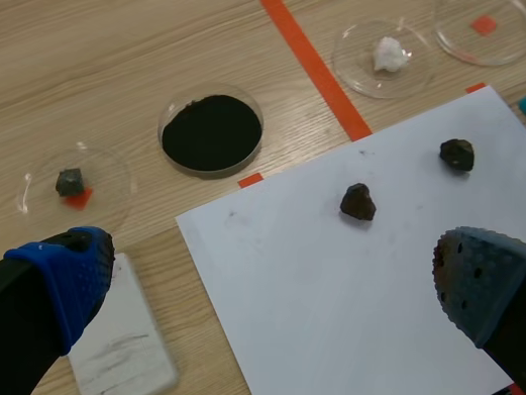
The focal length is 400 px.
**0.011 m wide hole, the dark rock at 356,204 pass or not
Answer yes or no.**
No.

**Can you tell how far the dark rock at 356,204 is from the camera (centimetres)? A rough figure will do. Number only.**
29

